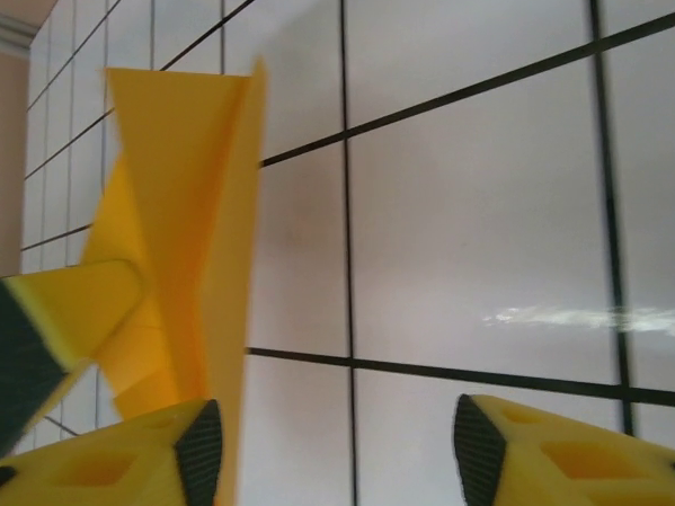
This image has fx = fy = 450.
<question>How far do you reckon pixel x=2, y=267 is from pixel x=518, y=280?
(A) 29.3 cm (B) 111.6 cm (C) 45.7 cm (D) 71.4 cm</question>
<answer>(D) 71.4 cm</answer>
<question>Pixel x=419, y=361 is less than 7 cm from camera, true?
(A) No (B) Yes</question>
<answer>(A) No</answer>
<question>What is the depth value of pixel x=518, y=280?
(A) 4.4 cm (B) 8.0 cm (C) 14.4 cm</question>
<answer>(C) 14.4 cm</answer>
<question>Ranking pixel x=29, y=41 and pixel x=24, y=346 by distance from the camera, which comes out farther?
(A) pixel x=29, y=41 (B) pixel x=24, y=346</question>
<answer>(A) pixel x=29, y=41</answer>
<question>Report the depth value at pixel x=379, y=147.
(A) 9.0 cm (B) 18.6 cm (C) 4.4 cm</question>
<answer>(B) 18.6 cm</answer>
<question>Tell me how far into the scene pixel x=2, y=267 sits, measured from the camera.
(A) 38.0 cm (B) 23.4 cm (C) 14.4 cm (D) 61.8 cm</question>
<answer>(D) 61.8 cm</answer>
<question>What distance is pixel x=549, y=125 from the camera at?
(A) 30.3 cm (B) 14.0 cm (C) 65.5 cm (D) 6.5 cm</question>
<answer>(B) 14.0 cm</answer>
